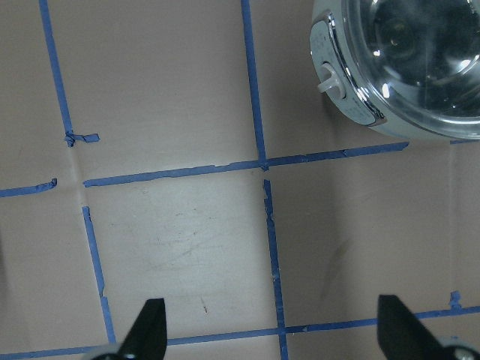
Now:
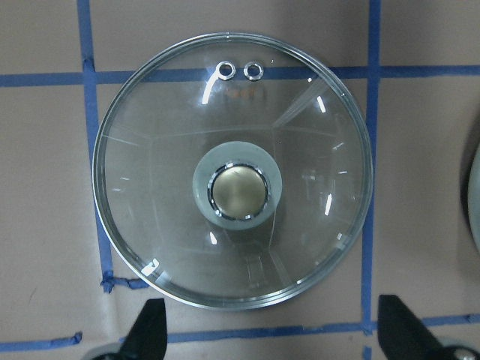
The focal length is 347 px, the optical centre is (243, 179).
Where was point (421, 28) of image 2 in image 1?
out of view
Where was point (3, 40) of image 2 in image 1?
out of view
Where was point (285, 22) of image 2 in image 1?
out of view
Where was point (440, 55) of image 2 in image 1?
out of view
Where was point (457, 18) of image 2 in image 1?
out of view
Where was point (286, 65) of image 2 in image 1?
out of view
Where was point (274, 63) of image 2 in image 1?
out of view
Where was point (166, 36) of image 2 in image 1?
out of view
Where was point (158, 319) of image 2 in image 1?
on the gripper
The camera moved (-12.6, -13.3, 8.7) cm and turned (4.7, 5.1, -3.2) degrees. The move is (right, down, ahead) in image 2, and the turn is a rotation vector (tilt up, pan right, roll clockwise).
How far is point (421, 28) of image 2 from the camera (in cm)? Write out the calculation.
In image 1: out of view, so can't triangulate
Estimated depth ≈ 31.0 cm
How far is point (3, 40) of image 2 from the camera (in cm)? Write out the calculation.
In image 1: out of view, so can't triangulate
Estimated depth ≈ 30.1 cm
